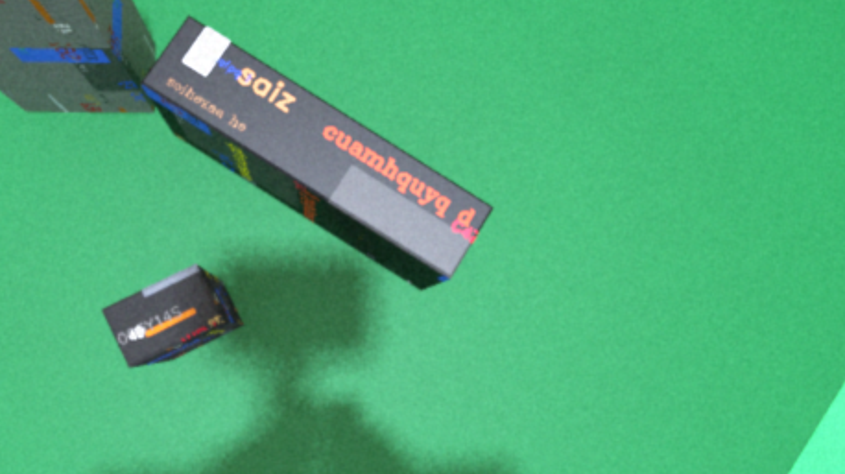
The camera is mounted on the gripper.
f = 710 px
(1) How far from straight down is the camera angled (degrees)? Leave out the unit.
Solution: 12
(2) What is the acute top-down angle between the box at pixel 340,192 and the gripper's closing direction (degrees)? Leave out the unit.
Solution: 33
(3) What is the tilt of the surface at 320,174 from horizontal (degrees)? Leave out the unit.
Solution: 0
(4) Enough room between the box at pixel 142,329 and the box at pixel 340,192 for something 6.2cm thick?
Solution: Nope
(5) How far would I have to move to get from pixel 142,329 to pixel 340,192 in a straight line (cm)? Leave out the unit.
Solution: 6.3
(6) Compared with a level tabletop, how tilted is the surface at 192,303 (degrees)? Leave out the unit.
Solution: 0
